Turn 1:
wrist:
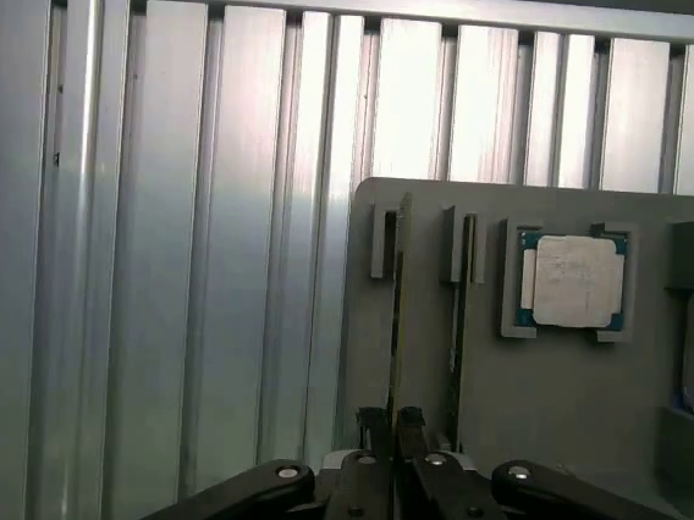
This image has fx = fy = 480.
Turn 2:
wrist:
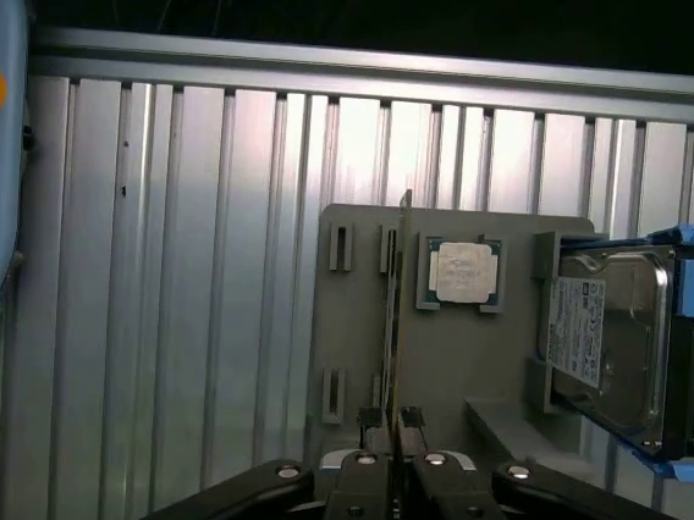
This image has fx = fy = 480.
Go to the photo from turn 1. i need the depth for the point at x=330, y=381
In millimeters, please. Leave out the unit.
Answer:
244
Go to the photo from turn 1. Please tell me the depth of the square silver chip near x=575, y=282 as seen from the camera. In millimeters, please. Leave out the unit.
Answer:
224
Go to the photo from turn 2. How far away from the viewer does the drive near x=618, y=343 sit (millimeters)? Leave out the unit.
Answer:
247
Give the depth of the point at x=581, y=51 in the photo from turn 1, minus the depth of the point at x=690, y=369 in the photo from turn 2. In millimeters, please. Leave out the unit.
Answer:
34
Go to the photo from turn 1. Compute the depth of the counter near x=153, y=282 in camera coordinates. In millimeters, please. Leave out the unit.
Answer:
246
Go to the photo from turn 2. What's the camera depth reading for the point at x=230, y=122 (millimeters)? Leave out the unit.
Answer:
375
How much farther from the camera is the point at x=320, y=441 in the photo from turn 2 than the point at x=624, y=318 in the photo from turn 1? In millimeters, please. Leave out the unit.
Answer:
133
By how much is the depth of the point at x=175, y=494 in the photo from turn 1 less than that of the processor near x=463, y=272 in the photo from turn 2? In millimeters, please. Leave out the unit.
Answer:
105
